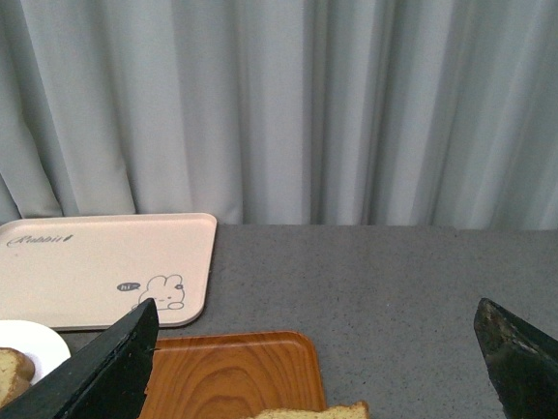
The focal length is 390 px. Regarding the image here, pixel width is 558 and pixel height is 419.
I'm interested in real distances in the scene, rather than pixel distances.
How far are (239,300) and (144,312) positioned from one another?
0.443 metres

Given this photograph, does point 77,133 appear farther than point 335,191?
No

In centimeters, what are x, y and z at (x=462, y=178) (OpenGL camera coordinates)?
(32.4, 5.4, -68.0)

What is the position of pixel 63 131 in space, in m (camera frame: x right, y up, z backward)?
(-0.331, 0.120, -0.588)

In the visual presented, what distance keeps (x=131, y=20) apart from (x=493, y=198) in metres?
0.640

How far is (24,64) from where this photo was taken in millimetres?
568

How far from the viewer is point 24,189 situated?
64.5 cm

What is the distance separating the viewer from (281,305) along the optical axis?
512 millimetres

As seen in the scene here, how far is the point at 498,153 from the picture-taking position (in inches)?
24.66

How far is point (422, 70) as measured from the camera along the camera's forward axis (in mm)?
586

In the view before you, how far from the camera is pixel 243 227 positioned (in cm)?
69.0

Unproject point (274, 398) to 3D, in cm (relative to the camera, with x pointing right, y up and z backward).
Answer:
(-0.5, -19.4, -38.8)

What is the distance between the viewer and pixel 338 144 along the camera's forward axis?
651 mm

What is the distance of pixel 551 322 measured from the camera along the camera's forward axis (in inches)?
18.96

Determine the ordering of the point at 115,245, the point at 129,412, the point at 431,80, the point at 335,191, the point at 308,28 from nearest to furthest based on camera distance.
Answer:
the point at 129,412, the point at 308,28, the point at 431,80, the point at 115,245, the point at 335,191

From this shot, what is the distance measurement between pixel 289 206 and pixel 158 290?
26.9 centimetres

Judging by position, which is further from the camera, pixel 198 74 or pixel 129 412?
pixel 198 74

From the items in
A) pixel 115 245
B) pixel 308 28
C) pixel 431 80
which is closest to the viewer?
pixel 308 28

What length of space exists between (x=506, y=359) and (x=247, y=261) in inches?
20.74

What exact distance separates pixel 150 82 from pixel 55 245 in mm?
312

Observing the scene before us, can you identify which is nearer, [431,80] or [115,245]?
[431,80]

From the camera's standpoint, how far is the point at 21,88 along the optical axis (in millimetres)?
588

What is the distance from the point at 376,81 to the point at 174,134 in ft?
1.060
